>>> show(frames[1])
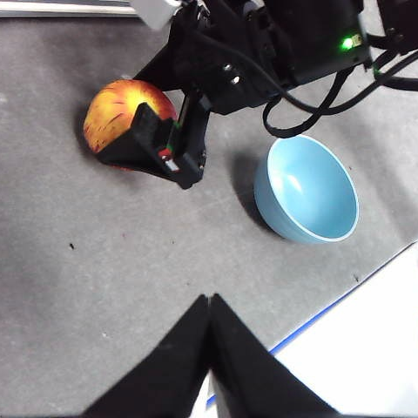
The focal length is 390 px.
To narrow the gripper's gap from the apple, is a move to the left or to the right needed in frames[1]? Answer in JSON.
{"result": "left"}

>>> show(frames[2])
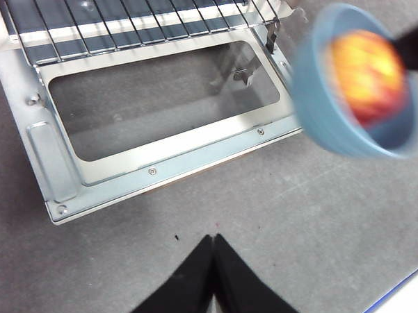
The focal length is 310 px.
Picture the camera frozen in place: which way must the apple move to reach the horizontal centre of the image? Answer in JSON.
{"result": "left"}

